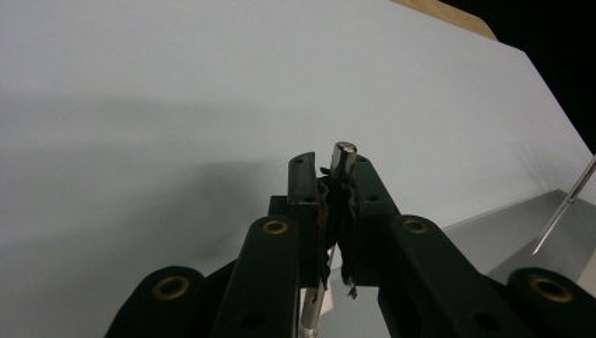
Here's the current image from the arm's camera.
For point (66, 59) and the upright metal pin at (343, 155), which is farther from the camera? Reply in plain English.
Point (66, 59).
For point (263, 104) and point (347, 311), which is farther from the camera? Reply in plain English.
Point (263, 104).
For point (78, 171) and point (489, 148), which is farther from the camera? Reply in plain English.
Point (489, 148).
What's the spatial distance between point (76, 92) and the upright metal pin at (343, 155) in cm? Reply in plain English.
9.8 cm
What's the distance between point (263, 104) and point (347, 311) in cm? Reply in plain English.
Just about 10.0 cm.
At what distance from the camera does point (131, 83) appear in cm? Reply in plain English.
It's 12.0 cm away.
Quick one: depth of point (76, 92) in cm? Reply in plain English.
The depth is 10.8 cm.
